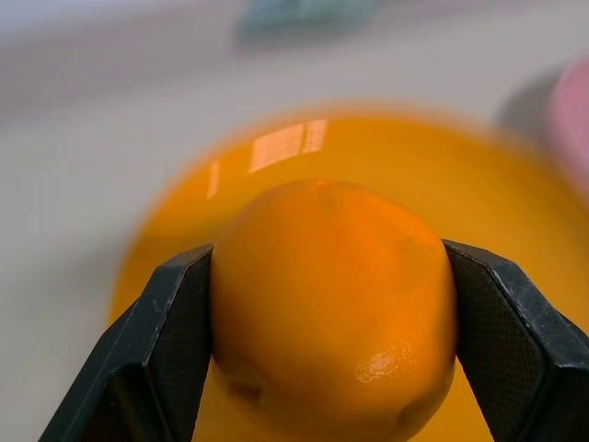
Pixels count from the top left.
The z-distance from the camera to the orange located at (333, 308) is seventy-one millimetres.
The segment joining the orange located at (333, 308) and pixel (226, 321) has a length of twenty-five millimetres.
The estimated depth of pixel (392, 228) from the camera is eighty-five millimetres.
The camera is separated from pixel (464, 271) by eighty-one millimetres.
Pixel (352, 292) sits seventy-three millimetres from the camera.
